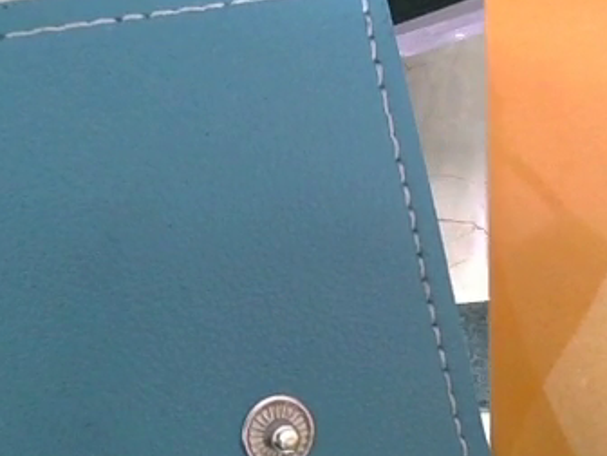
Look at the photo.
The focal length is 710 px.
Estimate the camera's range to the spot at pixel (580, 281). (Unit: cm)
8.3cm
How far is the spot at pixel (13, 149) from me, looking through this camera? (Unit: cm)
6.8cm
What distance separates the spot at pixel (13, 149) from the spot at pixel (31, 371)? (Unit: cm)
2.1cm
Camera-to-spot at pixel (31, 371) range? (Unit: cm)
6.6cm
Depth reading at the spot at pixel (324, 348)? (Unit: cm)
7.4cm
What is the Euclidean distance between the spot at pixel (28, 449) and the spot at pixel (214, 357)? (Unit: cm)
1.9cm
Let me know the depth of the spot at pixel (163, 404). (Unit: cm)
6.9cm
